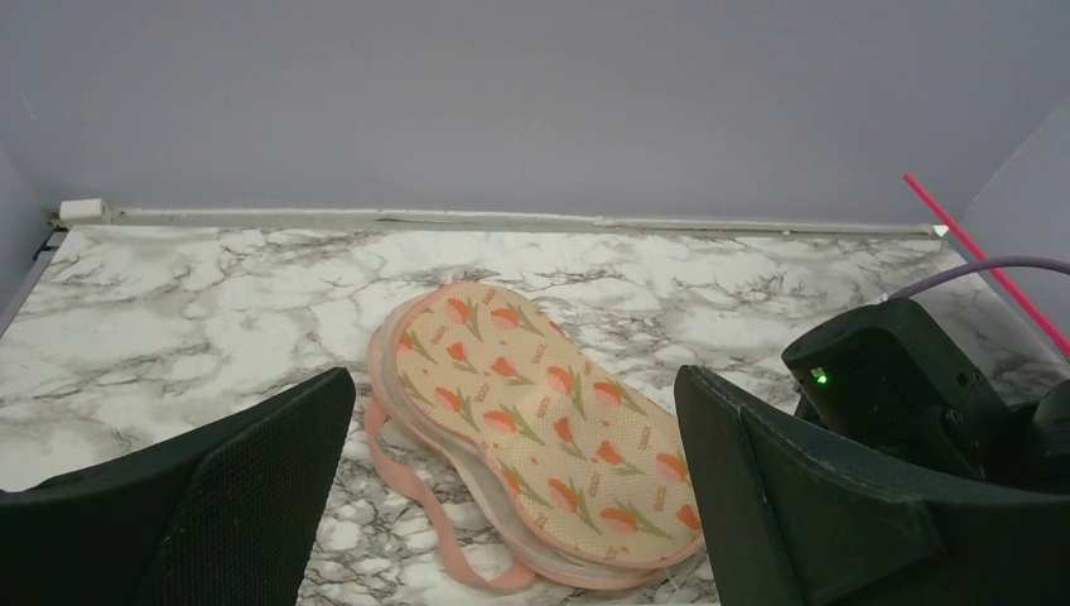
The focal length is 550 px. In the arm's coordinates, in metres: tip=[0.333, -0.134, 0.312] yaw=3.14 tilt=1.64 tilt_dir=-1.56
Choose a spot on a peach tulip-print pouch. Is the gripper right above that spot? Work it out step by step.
Peach tulip-print pouch: at (543, 442)
Spot straight below the gripper: below the picture
Offset right in the picture ≈ 0.056 m
Offset up in the picture ≈ 0.138 m
Picture right, in the arm's axes = (cos(yaw), sin(yaw)) = (cos(3.14), sin(3.14)) = (-1.000, 0.002)
Picture up, in the arm's axes = (-sin(yaw), cos(yaw)) = (-0.002, -1.000)
Move = offset right × picture right + offset up × picture up = 0.056 × (-1.000, 0.002) + 0.138 × (-0.002, -1.000) = (-0.056, -0.138) m
Goal = tip + move = (0.333, -0.134) + (-0.056, -0.138) = (0.277, -0.272) m
Distance to move = √((-0.056)² + (-0.138)²) = 0.149 m
Lined up (within 0.02 m)? 0.149 ≥ 0.02, so no
